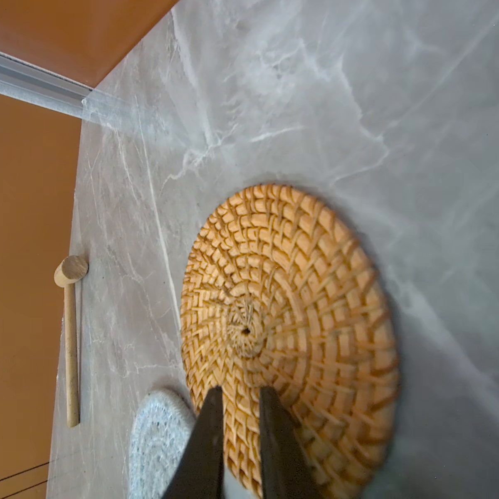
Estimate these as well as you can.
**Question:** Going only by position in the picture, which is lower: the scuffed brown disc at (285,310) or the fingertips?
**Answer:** The fingertips

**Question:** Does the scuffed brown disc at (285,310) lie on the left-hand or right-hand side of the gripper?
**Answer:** Right

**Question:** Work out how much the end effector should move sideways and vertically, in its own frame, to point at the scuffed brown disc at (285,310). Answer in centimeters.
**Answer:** Right 1.4 centimeters; up 2.5 centimeters

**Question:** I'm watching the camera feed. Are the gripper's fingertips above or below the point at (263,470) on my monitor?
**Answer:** Above

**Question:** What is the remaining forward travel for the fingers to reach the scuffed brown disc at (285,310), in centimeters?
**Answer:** 1.3 centimeters

